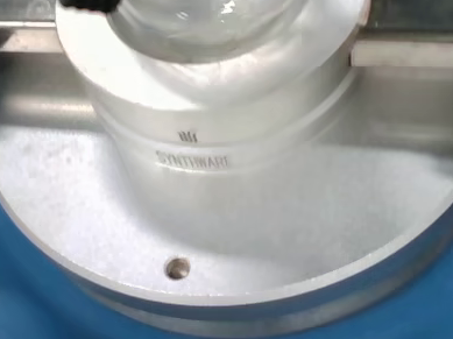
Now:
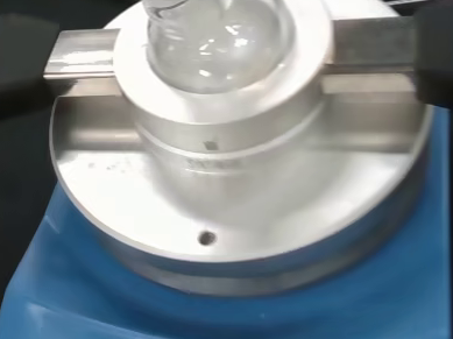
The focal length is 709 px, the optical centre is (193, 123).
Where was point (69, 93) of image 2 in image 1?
[0, 48]
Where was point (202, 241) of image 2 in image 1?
[172, 273]
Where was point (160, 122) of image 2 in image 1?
[119, 101]
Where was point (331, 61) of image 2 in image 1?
[367, 21]
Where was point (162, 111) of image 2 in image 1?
[120, 86]
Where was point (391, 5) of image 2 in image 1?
out of view
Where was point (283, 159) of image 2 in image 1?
[291, 155]
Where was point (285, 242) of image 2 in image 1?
[289, 282]
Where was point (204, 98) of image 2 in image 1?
[182, 70]
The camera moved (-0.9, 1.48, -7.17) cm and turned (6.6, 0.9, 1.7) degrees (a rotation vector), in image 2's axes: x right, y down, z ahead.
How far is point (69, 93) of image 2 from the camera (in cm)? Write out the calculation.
Match in image 1: (0, 48)
Lens distortion: small
Without the rotation = (0, 48) rotated by (-6.6, -0.9, -1.7) degrees = (-12, 136)
Parallax in x = -12 - 69 = -81 px
Pixels from centre = -12 - 193 = -205 px
Depth = (focal length · move right - pixels from centre · move ahead) / parallax = (709 · (-0.9) - (-205) · (-7.17)) / (-81) = (-638.1 - 1469.85) / (-81) = -2107.95 / (-81) = 26.0 cm
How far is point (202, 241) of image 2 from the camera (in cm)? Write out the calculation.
Match in image 1: (172, 273)
Lens distortion: small
Without the rotation = (172, 273) rotated by (-6.6, -0.9, -1.7) degrees = (166, 362)
Parallax in y = 362 - 241 = 121 px
Pixels from centre = 362 - 123 = 239 px
Depth = (focal length · move down - pixels from centre · move ahead) / parallax = (709 · 1.48 - 239 · (-7.17)) / 121 = (1049.32 - (-1713.63)) / 121 = 2762.95 / 121 = 22.8 cm
